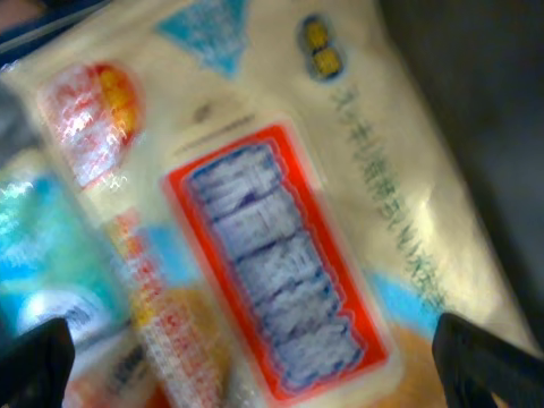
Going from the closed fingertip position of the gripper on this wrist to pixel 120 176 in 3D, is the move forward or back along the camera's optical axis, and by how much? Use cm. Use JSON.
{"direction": "forward", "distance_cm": 3.4}

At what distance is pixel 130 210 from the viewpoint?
0.424 feet

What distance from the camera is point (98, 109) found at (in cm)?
12.9

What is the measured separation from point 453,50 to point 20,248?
0.563 feet

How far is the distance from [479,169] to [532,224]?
27 millimetres

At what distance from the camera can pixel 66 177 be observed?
13.0cm

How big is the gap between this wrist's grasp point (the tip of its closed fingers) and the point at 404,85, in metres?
0.10

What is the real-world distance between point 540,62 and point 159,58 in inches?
5.11

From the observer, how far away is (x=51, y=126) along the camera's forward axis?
0.13 metres

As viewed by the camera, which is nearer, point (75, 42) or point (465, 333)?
point (465, 333)

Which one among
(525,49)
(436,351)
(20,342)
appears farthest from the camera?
(525,49)

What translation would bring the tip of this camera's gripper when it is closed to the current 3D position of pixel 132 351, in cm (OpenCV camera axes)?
(-4.6, 2.0, 3.6)

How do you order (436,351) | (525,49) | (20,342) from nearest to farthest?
(20,342) → (436,351) → (525,49)

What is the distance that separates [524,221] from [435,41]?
71 millimetres

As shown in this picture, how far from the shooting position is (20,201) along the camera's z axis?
0.13m

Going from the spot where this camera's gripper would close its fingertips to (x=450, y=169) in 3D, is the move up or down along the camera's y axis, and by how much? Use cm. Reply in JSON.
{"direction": "up", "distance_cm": 4.6}

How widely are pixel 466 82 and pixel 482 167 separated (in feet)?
0.10

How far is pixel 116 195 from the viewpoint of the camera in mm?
130

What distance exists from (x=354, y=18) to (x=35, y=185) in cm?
12.7

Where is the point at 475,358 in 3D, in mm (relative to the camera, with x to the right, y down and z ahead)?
(43, 33, 79)

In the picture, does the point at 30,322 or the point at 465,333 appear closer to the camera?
the point at 465,333

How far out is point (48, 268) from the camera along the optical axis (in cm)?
13.2

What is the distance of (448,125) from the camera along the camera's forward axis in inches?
5.25

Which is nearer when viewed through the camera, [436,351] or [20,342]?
[20,342]

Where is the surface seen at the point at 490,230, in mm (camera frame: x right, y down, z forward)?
(79, 10, 136)

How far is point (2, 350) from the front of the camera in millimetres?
71

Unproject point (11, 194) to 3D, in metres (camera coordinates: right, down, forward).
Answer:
(-0.095, -0.004, 0.129)
